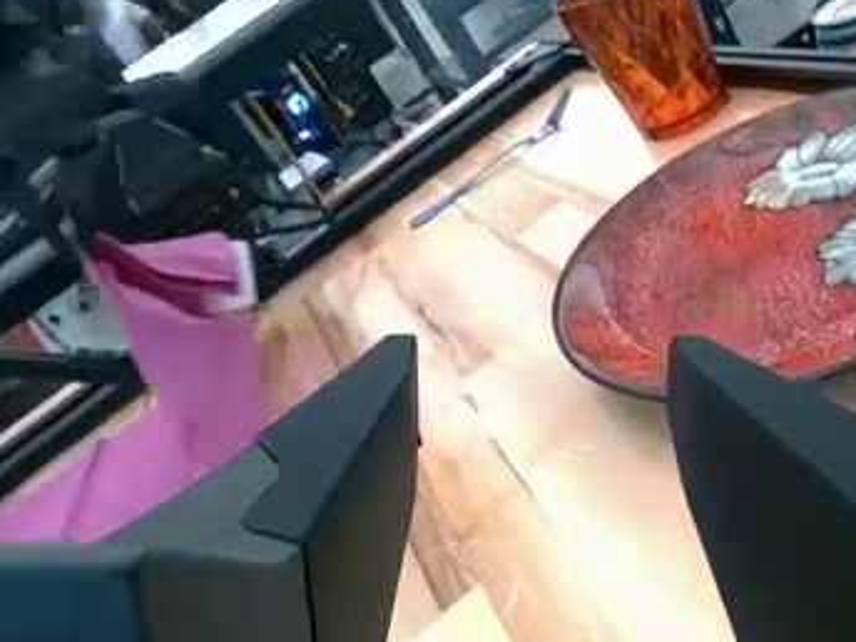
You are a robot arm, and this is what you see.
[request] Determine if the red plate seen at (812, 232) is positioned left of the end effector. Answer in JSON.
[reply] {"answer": false}
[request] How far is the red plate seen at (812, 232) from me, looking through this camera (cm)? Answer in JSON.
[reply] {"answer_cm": 37.1}
